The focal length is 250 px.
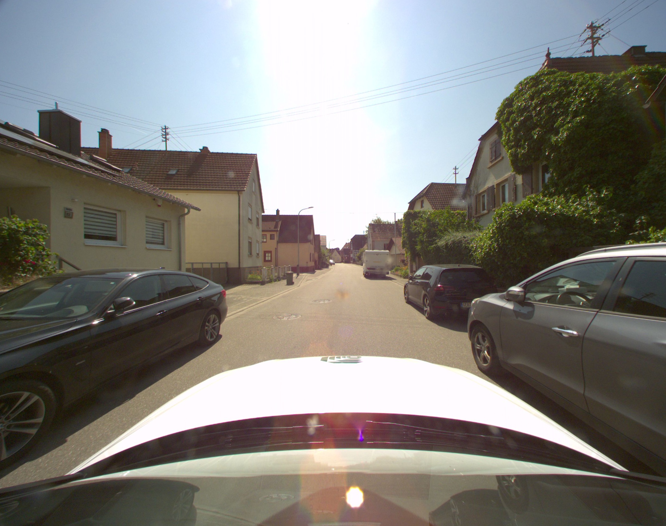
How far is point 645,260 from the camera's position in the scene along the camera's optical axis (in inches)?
68.9

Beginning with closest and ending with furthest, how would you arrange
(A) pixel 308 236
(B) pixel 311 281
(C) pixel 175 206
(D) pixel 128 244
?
(D) pixel 128 244, (C) pixel 175 206, (B) pixel 311 281, (A) pixel 308 236

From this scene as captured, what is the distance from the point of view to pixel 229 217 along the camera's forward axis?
57.8 ft

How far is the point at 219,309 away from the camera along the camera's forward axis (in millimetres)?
5220

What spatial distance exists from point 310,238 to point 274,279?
18.4 metres

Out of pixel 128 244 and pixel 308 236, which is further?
pixel 308 236

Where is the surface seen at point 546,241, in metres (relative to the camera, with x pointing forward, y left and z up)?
(5.86, -4.91, 0.48)

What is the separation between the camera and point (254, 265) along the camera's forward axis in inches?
846

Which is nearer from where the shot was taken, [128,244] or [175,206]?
[128,244]

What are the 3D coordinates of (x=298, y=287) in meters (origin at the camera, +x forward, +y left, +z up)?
(16.15, 2.52, -1.68)

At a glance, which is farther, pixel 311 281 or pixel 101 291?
pixel 311 281

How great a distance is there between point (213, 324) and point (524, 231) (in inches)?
292

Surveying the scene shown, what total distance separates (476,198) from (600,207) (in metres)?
7.89

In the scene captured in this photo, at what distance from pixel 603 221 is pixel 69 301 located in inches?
412

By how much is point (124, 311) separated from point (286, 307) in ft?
19.7

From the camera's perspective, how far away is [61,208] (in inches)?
286

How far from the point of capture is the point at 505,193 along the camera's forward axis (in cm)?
1251

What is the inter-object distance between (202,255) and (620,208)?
1994cm

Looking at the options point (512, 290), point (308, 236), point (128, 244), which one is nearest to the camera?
point (512, 290)

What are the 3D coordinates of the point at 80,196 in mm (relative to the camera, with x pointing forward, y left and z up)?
(7739, 7983, 2009)

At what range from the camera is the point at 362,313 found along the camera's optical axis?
7449 mm

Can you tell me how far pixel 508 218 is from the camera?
6269mm

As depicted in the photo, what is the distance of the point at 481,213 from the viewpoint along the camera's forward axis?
540 inches
